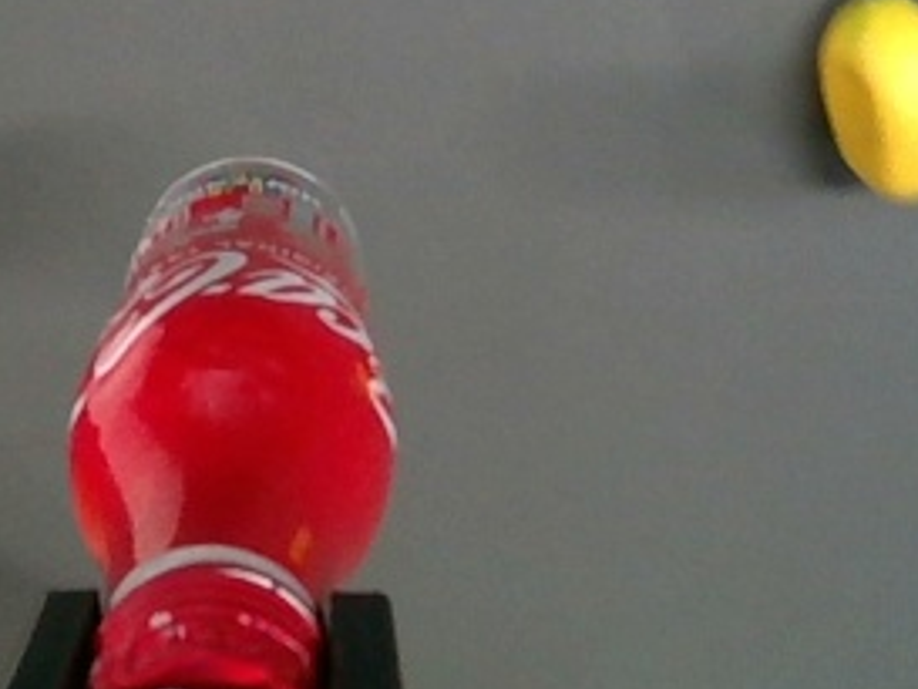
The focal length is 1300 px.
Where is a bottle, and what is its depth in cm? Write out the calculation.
Location: (230, 431)
Edge pixels: (79, 514), (381, 514)
Size in the image = 381 - 79 = 302 px
Actual size ~ 4.3 cm
Depth = focal length * actual size / size in the image = 1300 * 4.3 / 302 = 18.5 cm
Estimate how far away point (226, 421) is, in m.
0.174
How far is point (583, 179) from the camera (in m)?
0.539
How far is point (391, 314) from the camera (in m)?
0.560
